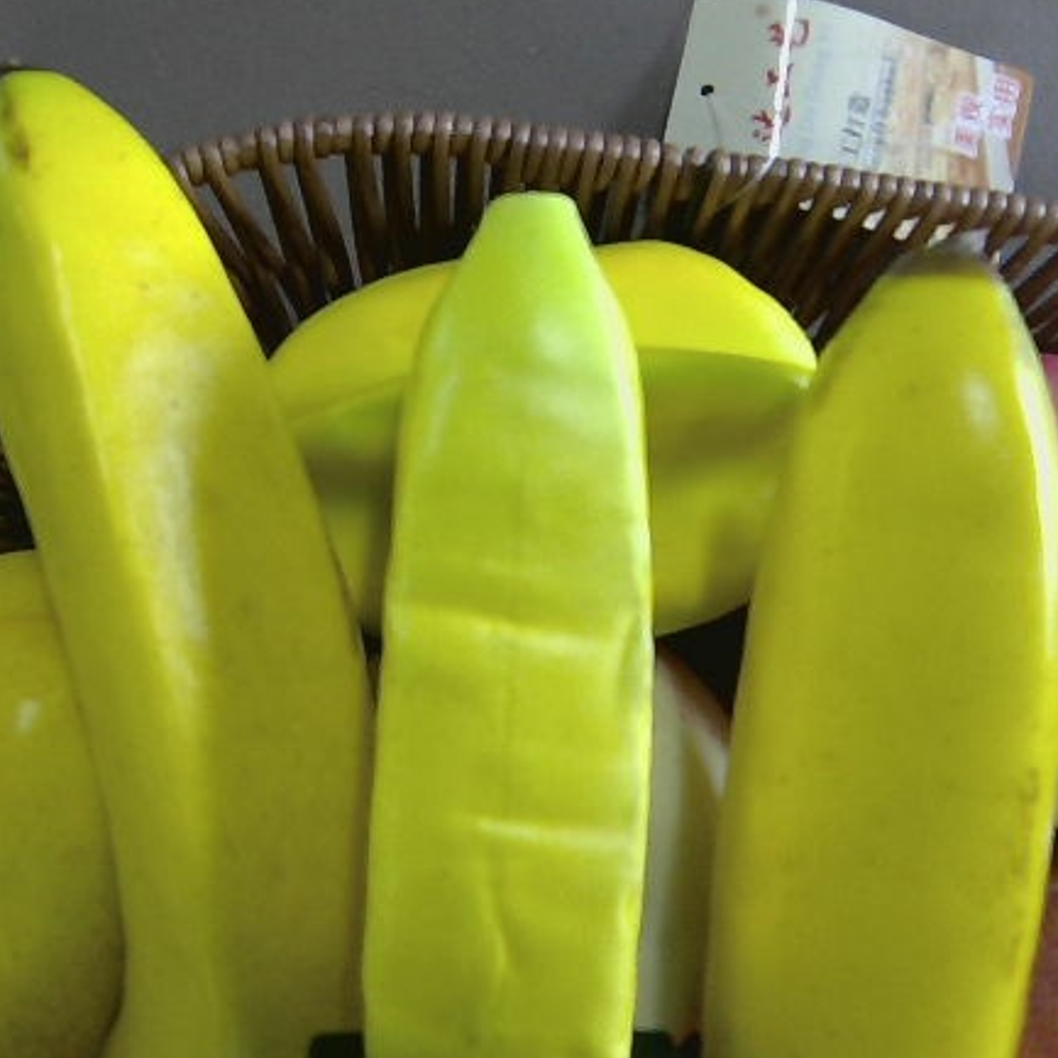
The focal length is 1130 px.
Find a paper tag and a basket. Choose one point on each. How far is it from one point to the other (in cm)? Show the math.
Paper tag: at (788, 76), depth ~ 22.3 cm
Basket: at (316, 206), depth ~ 19.9 cm
Gap in the image plane ~ 9.7 cm
Depth gap = 22.3 - 19.9 = 2.4 cm
Distance = sqrt(gap in the image plane**2 + depth gap**2) = sqrt(9.7**2 + 2.4**2) = 10.0 cm
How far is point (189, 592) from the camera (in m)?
0.148
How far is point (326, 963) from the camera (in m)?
0.151
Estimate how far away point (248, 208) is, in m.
0.200
